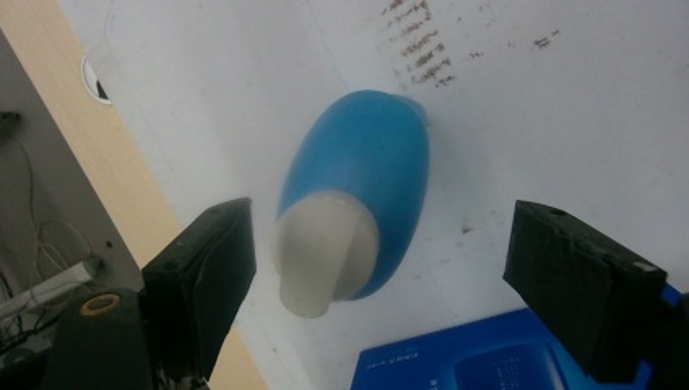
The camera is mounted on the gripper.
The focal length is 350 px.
Prompt: open gripper how much for the white cap (centimeters)? Number only.
Response: 3.1

Prompt: What's the actual width across the blue spray bottle (centimeters)? Number only.
Response: 5.0

Prompt: i need the depth for the blue spray bottle
In centimeters, please. Number only.
Response: 11.8

